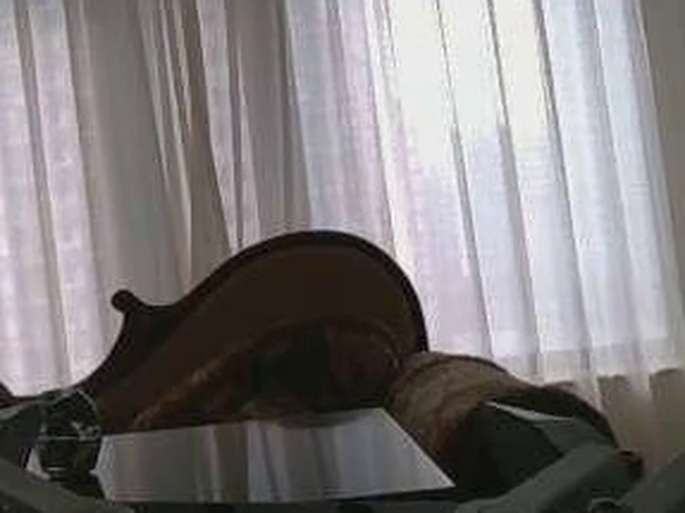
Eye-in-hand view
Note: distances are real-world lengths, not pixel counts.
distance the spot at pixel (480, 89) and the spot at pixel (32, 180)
approximately 5.1ft
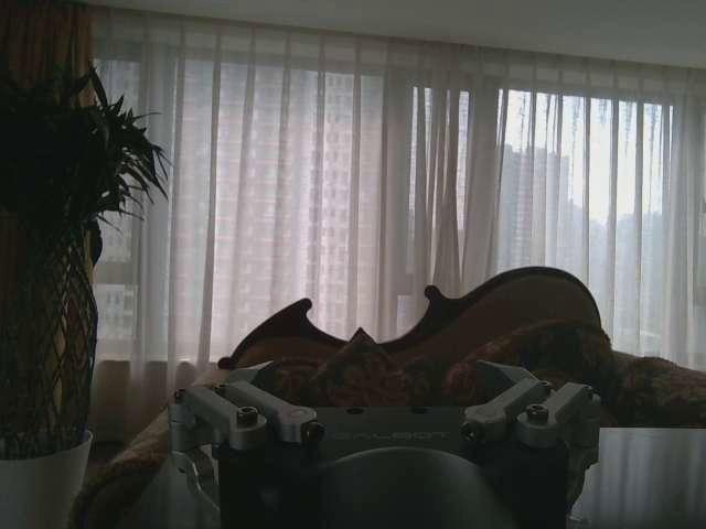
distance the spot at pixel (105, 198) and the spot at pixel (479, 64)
approximately 7.0ft
